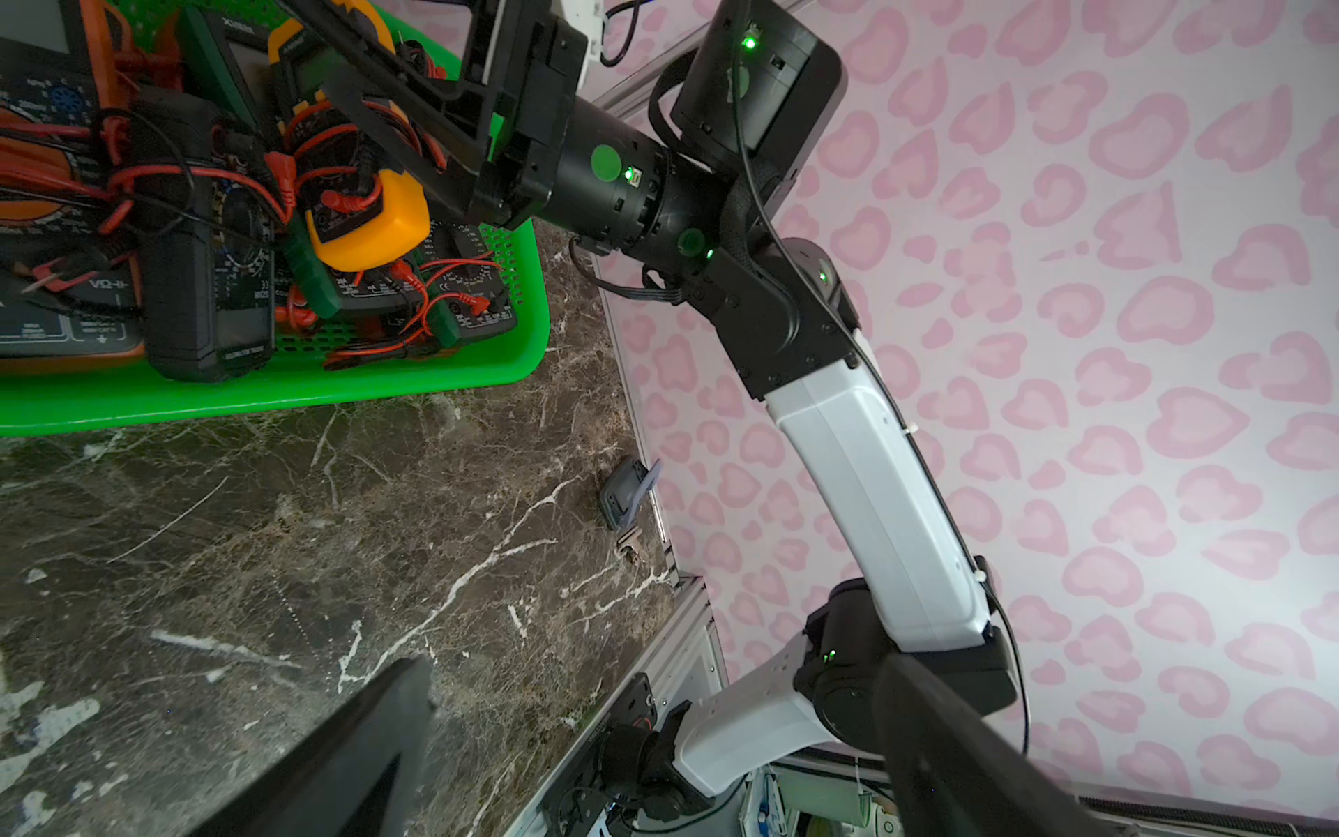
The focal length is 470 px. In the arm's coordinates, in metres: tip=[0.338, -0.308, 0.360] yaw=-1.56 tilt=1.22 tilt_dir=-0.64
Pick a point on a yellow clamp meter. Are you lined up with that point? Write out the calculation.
Yellow clamp meter: pixel (369, 224)
Where the gripper would land if lowered straight down: (127, 642)
Offset right in the picture ~ 0.002 m
Offset up in the picture ~ 0.203 m
Picture right, in the arm's axes = (cos(yaw), sin(yaw)) = (cos(-1.56), sin(-1.56)) = (0.011, -1.000)
Picture up, in the arm's axes = (-sin(yaw), cos(yaw)) = (1.000, 0.011)
Move = offset right * picture right + offset up * picture up = 0.002 * (0.011, -1.000) + 0.203 * (1.000, 0.011) = (0.203, 0.000) m
Goal = tip + move = (0.338, -0.308) + (0.203, 0.000) = (0.541, -0.308) m
Length of the move = sqrt(0.203**2 + 0.000**2) = 0.203 m
Lined up (within 0.02 m)? 0.203 >= 0.02, so no
